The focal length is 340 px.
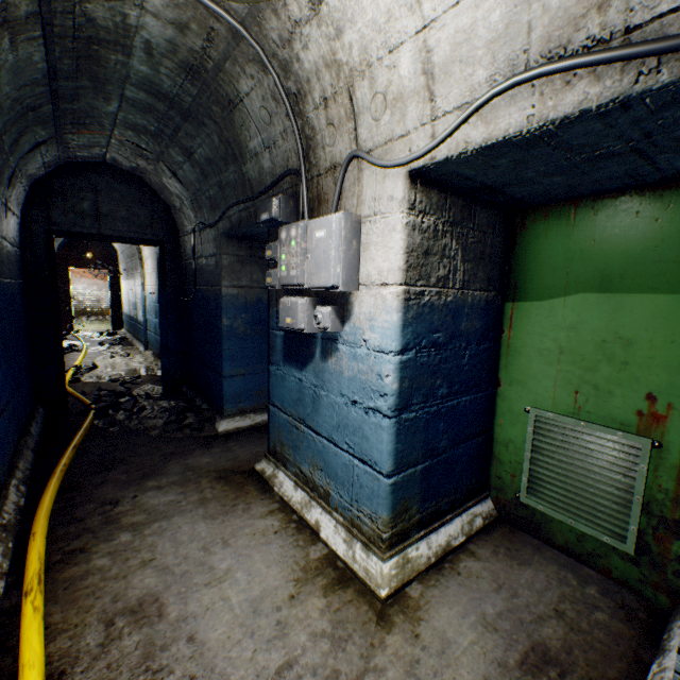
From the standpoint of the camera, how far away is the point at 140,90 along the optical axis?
8.65 ft

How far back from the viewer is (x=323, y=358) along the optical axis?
2.18 m

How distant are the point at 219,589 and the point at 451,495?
4.71 ft

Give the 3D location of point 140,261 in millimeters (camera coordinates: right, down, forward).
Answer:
(-4420, -1733, 7543)

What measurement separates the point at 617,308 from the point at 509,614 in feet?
5.45

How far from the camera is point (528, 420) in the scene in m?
2.18

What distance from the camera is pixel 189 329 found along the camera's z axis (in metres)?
4.78

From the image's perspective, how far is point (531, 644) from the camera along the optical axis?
155 cm

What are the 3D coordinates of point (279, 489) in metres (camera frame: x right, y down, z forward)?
(-0.46, 1.15, 2.61)

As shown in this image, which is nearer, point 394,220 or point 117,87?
point 394,220

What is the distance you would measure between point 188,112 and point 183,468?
2.95 metres

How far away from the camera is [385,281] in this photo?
5.59ft

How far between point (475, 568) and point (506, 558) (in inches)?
9.3

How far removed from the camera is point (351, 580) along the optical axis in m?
1.86

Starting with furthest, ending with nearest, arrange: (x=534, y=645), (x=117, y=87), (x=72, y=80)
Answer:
1. (x=117, y=87)
2. (x=72, y=80)
3. (x=534, y=645)

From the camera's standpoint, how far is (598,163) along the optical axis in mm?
1408

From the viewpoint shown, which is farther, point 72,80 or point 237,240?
point 237,240

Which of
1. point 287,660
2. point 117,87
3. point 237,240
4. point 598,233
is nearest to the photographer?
point 287,660

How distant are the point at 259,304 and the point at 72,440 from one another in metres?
2.27

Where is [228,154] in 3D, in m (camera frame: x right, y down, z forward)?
(-0.93, -1.56, 2.85)

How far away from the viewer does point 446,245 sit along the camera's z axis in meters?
1.83

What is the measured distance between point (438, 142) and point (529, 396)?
165 cm

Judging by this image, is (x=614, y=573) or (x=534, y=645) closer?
(x=534, y=645)
